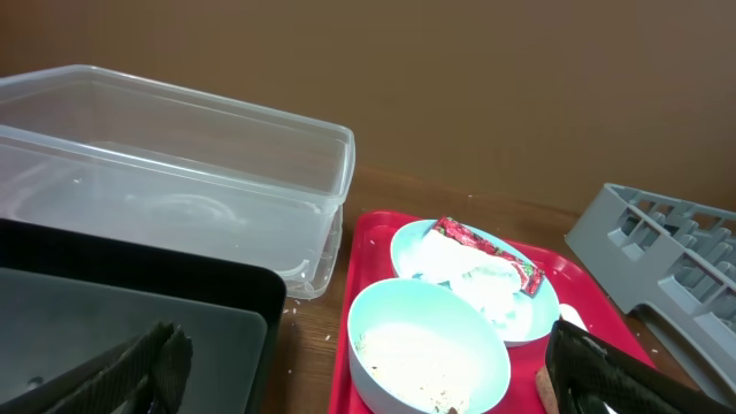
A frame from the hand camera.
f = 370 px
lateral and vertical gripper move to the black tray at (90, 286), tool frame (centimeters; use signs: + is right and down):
-21.4, 10.8
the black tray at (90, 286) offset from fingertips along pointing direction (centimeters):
15.8
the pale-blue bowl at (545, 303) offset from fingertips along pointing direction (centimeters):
23.9
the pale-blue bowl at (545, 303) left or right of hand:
right
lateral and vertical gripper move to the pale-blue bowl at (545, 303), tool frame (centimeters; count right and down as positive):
18.8, 19.1
